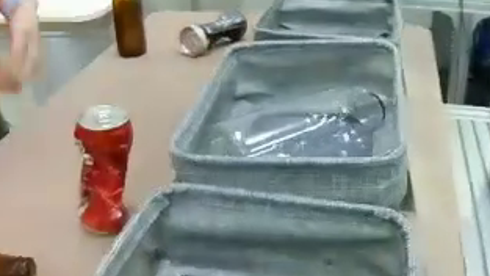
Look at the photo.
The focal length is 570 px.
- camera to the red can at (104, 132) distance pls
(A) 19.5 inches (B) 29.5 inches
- A
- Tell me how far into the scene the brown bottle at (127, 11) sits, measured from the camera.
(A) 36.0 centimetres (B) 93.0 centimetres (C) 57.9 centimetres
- B
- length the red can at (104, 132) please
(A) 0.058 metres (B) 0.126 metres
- B
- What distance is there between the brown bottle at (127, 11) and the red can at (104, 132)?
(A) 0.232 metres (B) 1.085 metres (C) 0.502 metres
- C
